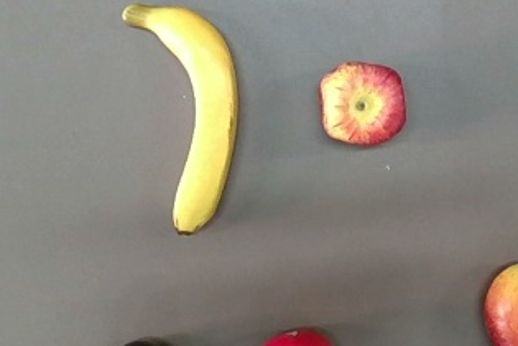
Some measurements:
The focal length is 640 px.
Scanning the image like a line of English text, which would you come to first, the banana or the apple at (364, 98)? the banana
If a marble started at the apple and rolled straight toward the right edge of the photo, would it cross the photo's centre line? no
